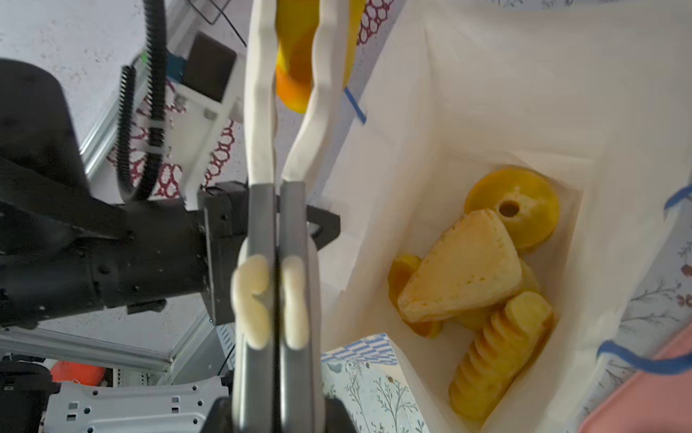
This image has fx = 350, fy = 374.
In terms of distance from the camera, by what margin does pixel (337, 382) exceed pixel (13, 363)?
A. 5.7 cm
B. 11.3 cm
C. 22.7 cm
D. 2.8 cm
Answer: C. 22.7 cm
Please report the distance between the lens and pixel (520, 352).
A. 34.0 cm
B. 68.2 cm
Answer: A. 34.0 cm
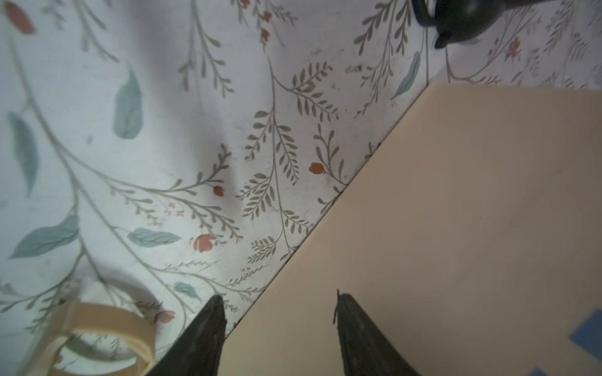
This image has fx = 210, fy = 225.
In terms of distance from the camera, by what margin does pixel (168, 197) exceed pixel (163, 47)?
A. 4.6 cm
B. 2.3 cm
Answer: B. 2.3 cm
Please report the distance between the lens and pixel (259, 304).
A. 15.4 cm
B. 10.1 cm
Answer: A. 15.4 cm
